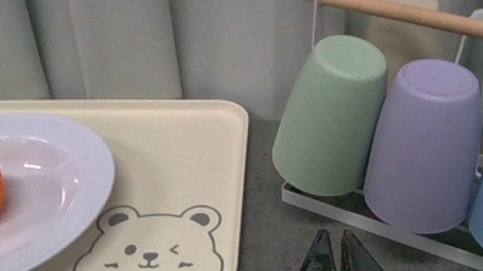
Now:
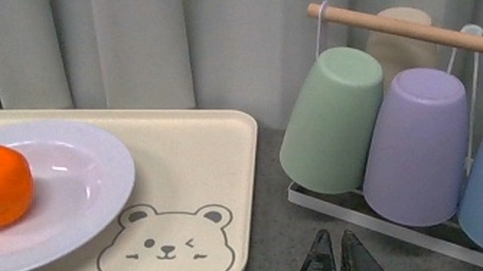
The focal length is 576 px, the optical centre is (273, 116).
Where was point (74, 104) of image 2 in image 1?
[51, 93]
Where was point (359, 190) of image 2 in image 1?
[360, 191]
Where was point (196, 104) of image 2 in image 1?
[182, 93]
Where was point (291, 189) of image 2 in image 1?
[285, 189]
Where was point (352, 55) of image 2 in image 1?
[352, 45]
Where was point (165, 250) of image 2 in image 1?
[147, 257]
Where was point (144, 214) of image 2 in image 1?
[125, 216]
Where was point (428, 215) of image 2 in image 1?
[436, 220]
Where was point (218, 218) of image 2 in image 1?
[205, 221]
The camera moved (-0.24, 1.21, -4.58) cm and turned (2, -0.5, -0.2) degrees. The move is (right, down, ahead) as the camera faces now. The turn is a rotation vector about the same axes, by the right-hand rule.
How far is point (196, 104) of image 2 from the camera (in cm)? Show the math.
In image 1: (182, 93)
Lens distortion: small
Without the rotation = (182, 93) rotated by (-2, 0.5, 0.2) degrees = (187, 113)
Parallax in x = 187 − 196 = -9 px, too small to triangulate
Estimated depth ≈ 69.6 cm
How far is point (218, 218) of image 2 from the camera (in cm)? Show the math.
In image 1: (205, 221)
Lens distortion: small
Without the rotation = (205, 221) rotated by (-2, 0.5, 0.2) degrees = (209, 242)
Parallax in y = 242 − 218 = 24 px
Pixels from centre = 242 − 116 = 126 px
Depth = (focal length × move down − pixels from centre × move ahead) / parallax = (576 × 1.21 − 126 × (-4.58)) / 24 = (696.96 − (-577.08)) / 24 = 1274.04 / 24 = 53.1 cm
